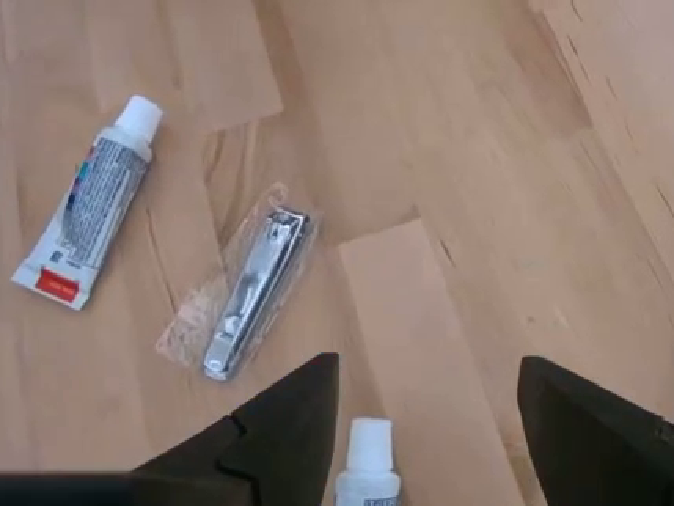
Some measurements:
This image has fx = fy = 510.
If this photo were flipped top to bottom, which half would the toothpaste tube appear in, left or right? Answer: left
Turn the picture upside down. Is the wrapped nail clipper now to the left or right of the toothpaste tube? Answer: left
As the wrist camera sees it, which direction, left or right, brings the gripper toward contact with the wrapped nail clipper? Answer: left
